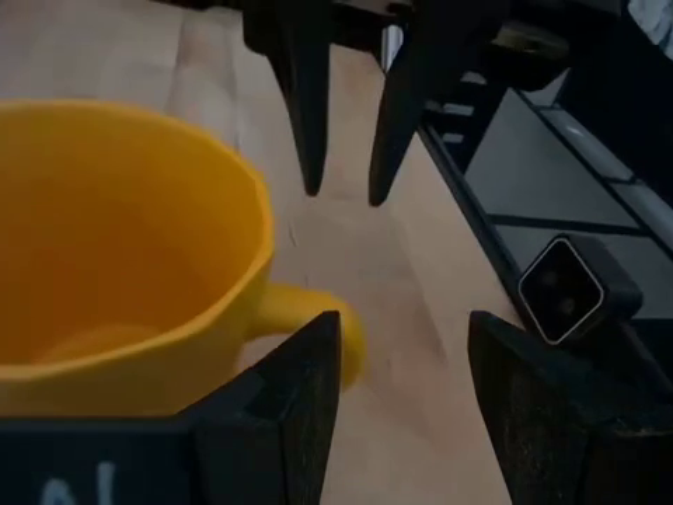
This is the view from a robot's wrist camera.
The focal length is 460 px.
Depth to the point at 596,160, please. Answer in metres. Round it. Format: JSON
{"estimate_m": 2.49}

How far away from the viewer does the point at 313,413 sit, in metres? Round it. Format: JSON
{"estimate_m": 0.08}

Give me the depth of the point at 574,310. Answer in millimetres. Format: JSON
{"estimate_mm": 212}

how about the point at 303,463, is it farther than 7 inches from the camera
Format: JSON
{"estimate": false}

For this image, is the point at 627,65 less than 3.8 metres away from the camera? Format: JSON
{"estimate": true}

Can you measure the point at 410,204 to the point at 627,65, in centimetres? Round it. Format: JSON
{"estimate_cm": 265}

